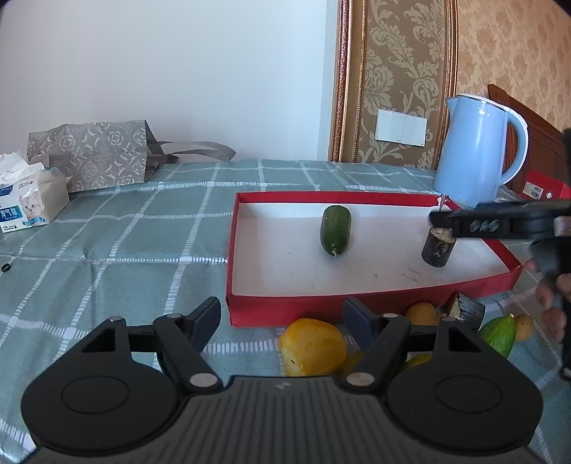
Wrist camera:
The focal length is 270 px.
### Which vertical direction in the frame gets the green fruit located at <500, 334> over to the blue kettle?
up

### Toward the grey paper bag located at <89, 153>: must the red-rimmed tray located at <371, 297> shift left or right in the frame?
left

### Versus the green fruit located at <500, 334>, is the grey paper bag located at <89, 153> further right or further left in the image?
left

